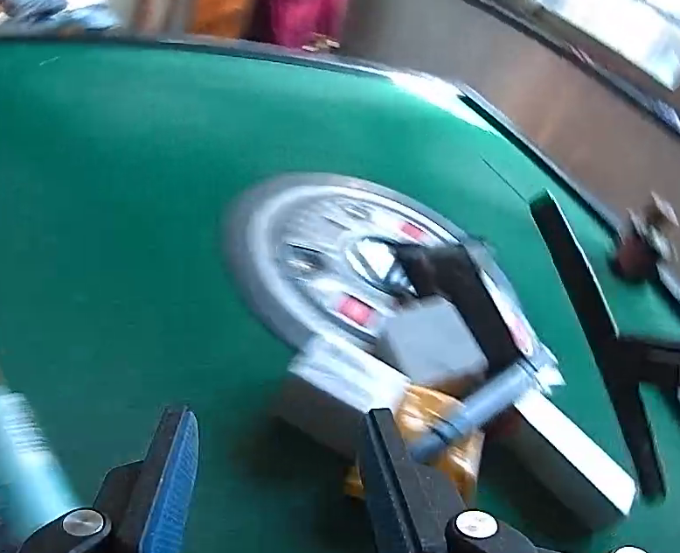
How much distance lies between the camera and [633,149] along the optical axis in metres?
1.280

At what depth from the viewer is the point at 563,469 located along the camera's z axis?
10.51 inches

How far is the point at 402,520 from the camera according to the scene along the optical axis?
8.1cm

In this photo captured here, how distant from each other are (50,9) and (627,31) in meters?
1.858

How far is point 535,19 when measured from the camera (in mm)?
1555

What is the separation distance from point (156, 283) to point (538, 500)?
254 mm

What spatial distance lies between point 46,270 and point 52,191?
3.26 inches

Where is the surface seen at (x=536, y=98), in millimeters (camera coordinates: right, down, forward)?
(611, -542, 1521)

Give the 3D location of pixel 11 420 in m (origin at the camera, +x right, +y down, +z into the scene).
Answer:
(-0.108, 0.048, 0.150)

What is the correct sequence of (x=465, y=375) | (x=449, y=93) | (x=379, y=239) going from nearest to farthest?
(x=465, y=375) < (x=379, y=239) < (x=449, y=93)

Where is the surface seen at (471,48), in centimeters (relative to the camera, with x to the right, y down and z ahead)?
(46.3, -77.1, 169.1)

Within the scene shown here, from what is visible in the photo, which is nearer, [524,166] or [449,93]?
[524,166]

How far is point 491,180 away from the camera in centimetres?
60.7

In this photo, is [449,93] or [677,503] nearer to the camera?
[677,503]

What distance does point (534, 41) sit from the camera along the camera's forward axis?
148.8cm

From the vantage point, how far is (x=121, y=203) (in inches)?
13.51

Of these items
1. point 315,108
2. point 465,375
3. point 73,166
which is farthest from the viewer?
point 315,108

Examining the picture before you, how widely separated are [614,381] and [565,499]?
0.113 m

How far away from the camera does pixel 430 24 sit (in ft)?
5.937

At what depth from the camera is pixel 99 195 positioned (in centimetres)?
34.1

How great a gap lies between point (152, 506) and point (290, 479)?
6.59 inches

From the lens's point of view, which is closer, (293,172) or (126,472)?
(126,472)

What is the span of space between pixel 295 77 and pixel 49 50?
0.301 meters
